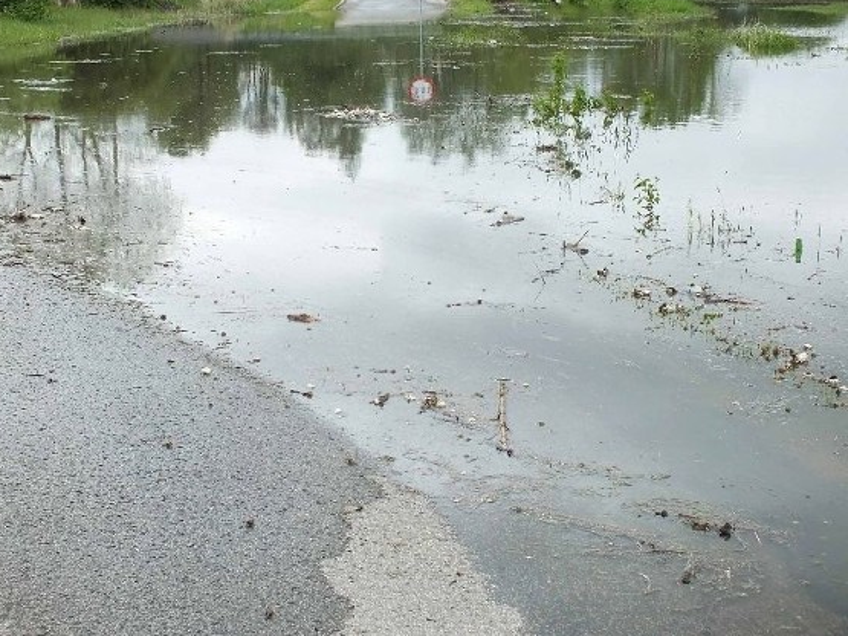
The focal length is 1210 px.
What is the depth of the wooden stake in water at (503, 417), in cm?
617.6
